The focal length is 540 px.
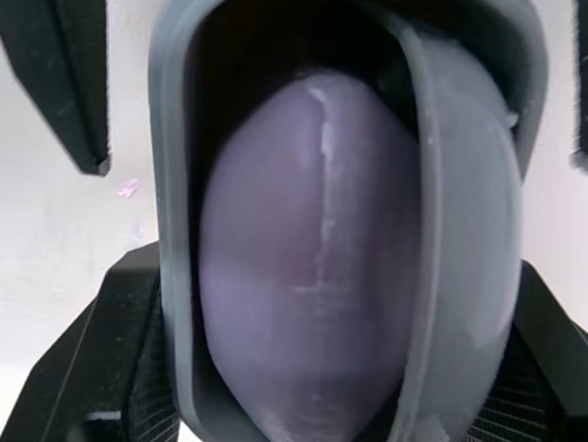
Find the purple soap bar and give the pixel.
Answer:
[291,278]

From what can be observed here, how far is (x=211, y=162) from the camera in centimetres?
6.1

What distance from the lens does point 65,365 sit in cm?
5.9

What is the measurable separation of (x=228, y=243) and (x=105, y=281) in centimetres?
2.0

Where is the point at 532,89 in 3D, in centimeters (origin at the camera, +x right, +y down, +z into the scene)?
(2.7, -1.5, 6.3)

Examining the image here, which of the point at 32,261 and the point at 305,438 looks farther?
the point at 32,261

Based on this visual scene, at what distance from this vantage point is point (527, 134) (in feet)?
0.217

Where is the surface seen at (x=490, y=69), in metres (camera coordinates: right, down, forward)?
(0.022, -0.017, 0.062)

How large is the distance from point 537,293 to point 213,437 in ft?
0.149

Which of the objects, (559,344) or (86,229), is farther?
(86,229)

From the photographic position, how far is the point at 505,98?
2.50 inches

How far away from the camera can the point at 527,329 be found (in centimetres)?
6.6

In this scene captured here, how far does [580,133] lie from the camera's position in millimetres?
66

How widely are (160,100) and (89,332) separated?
0.092ft

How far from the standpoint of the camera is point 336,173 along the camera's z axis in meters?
0.053

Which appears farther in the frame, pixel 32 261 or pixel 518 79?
pixel 32 261

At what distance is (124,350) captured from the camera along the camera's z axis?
0.193 ft

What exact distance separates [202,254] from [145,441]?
0.071 feet
